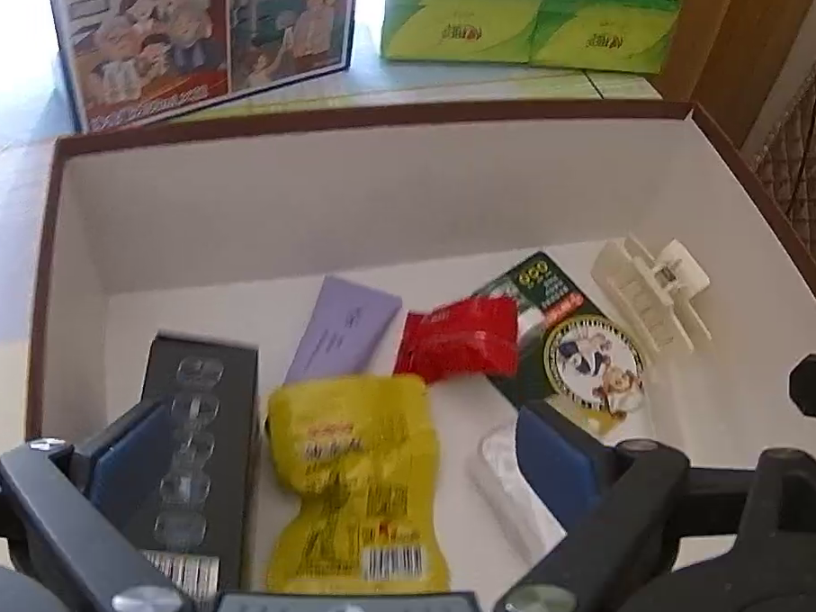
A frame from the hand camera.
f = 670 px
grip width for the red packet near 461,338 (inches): 1.4
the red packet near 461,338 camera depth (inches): 12.7
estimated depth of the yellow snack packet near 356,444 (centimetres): 29.4
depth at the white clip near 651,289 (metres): 0.347
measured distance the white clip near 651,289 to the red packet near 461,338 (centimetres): 11.9
